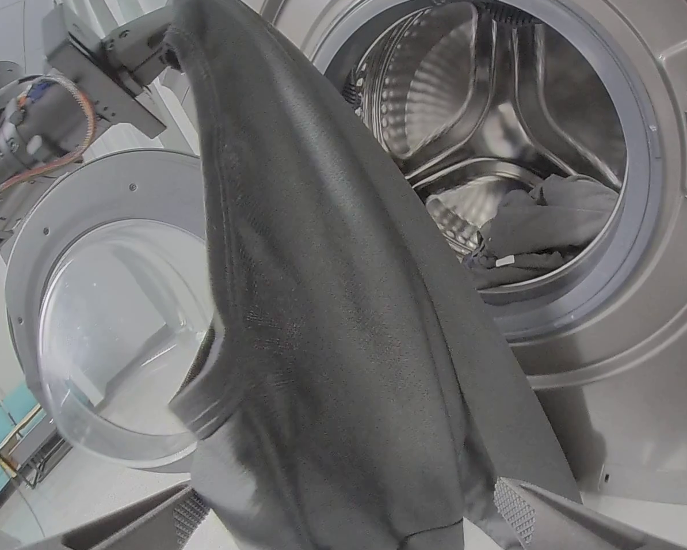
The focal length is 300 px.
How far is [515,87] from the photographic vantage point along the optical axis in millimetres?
366

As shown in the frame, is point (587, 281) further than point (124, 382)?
No

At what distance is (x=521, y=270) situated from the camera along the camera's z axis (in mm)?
308

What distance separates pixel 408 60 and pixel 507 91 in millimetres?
174

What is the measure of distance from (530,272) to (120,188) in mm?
470

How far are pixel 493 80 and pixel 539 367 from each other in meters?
0.401

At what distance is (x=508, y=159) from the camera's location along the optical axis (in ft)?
1.411

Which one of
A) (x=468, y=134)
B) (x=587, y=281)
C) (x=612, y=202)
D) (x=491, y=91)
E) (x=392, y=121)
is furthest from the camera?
(x=392, y=121)

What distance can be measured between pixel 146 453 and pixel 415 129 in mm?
662

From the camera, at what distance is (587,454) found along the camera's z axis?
0.253 meters

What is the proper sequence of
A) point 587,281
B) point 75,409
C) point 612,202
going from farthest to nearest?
point 75,409 → point 612,202 → point 587,281

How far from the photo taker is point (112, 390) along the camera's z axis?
320mm

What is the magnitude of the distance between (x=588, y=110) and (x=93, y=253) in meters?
0.667

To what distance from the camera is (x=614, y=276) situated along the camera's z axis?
0.181 meters

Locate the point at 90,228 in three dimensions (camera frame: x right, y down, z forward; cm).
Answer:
(-29.6, -6.7, 29.2)

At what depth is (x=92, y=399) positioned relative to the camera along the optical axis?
31.2cm

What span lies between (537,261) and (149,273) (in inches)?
17.30

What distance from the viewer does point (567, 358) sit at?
236 mm

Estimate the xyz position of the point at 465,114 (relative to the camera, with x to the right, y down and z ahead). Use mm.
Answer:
(189, -260, 438)

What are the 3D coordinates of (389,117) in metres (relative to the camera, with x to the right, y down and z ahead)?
(0.083, -0.293, 0.529)

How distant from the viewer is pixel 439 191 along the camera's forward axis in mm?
549

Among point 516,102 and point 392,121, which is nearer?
point 516,102

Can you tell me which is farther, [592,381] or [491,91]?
[491,91]
